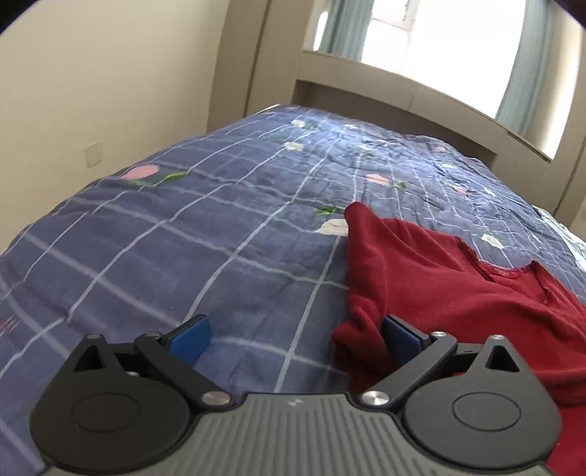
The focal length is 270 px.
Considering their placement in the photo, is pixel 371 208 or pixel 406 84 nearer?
pixel 371 208

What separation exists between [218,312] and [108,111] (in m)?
1.147

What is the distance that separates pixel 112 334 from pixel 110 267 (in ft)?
0.195

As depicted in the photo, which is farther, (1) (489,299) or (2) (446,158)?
(2) (446,158)

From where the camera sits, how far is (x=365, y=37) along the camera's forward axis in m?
1.471

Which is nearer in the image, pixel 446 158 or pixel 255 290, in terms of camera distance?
pixel 255 290

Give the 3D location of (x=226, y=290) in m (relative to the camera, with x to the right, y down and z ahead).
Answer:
(-0.048, 0.026, 0.183)

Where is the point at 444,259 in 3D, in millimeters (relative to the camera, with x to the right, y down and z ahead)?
(142, 6, 235)

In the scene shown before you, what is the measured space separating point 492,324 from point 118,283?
276 millimetres

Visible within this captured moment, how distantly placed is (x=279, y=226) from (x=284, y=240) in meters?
0.024

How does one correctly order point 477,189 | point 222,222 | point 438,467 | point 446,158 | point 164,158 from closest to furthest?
point 438,467 → point 222,222 → point 164,158 → point 477,189 → point 446,158

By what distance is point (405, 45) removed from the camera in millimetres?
1509

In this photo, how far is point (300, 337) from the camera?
16.7 centimetres

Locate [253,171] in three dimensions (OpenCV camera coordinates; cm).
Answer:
(-5.7, -10.8, 35.2)

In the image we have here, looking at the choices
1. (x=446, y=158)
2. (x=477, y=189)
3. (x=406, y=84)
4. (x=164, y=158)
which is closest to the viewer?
(x=164, y=158)

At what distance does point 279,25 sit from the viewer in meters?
1.218

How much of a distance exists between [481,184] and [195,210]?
81.6cm

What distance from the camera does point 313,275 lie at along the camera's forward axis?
21.7cm

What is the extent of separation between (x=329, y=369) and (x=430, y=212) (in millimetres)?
338

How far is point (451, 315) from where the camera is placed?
6.67 inches

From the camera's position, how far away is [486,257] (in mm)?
323

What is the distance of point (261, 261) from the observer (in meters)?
0.215

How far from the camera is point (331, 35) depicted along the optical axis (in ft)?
4.942
